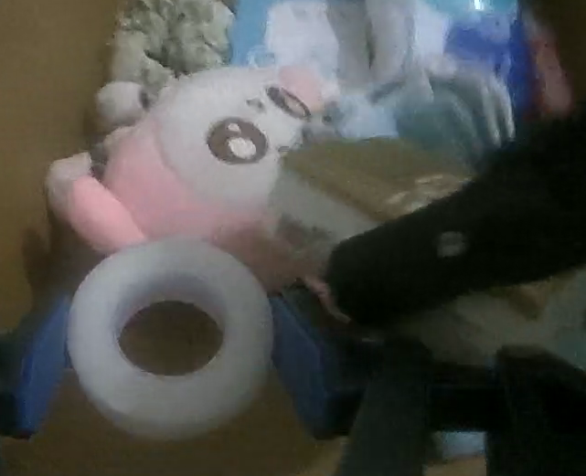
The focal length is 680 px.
Which is nearer in depth, the surface at (122, 72) or the surface at (218, 401)?
The surface at (218, 401).

Depth-wise, the surface at (271, 31) or the surface at (453, 59): which comes first?
The surface at (453, 59).

Quick sanity check: the surface at (290, 16) more than 64 cm out from the camera?
No.

Who's farther from the camera here, the surface at (0, 21) or the surface at (493, 0)?
The surface at (493, 0).

What's the spatial distance between the surface at (122, 72) and the surface at (290, 16)? (in cm)
9.6 cm.

